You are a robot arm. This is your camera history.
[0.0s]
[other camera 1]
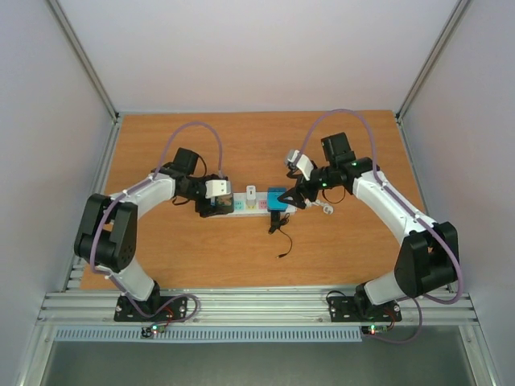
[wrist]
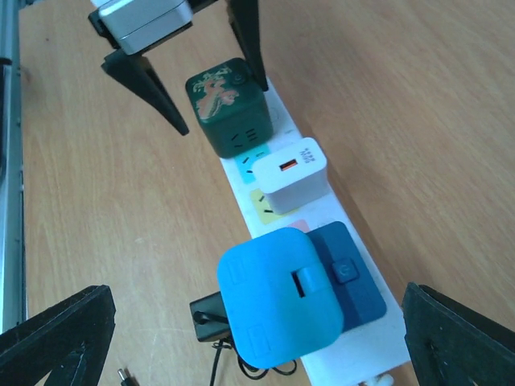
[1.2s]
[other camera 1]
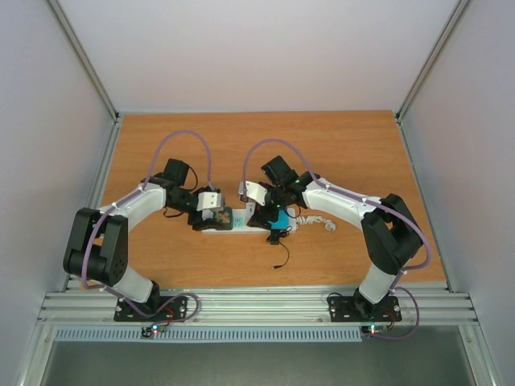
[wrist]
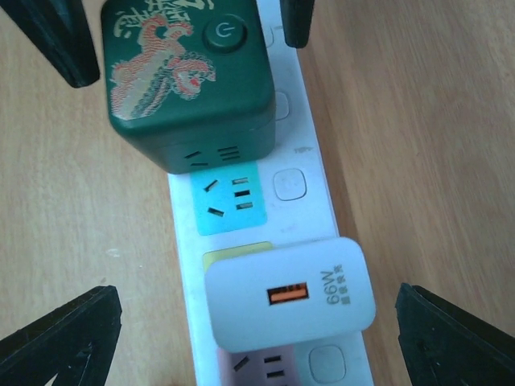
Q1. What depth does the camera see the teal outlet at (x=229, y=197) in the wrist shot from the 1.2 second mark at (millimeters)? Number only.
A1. 154

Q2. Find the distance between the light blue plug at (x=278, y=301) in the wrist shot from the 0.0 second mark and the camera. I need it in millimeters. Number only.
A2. 161

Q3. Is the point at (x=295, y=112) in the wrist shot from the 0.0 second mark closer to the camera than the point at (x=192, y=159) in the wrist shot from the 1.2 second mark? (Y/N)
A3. N.

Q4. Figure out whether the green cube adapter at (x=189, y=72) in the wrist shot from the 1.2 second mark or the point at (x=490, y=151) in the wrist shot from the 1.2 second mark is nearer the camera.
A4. green cube adapter at (x=189, y=72) in the wrist shot from the 1.2 second mark

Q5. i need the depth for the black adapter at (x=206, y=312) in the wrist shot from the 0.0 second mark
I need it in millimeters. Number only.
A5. 196

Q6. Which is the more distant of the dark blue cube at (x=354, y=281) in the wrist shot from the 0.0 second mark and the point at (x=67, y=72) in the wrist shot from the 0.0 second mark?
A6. point at (x=67, y=72) in the wrist shot from the 0.0 second mark

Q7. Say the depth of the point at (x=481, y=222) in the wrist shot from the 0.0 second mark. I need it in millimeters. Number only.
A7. 261

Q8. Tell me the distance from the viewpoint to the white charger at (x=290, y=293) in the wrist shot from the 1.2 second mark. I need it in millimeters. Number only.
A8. 97

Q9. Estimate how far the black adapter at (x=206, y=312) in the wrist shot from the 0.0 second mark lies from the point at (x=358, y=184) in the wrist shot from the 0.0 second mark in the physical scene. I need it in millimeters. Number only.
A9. 179

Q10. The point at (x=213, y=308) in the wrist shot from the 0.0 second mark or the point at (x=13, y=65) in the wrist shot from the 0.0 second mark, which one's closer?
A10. point at (x=213, y=308) in the wrist shot from the 0.0 second mark

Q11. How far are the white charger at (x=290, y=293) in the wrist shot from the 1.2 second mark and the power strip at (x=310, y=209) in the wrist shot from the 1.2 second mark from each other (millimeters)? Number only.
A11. 62

